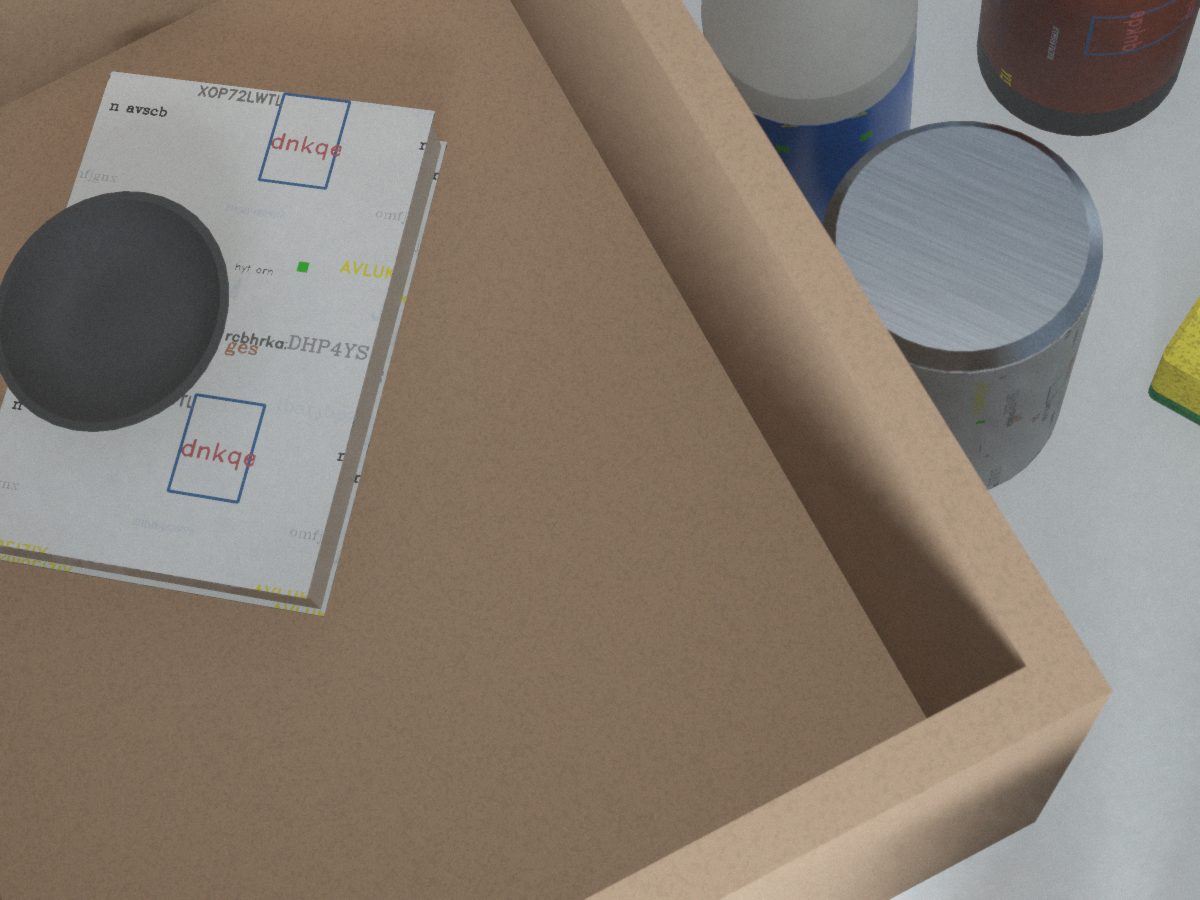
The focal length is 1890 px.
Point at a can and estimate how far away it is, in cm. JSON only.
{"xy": [976, 276], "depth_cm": 49.5}
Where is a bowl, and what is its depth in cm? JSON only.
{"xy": [112, 311], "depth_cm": 61.3}
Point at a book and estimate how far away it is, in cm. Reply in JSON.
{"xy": [278, 366], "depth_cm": 60.5}
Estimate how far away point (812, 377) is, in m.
0.470
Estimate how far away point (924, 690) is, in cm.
54.2
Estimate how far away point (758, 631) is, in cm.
57.9
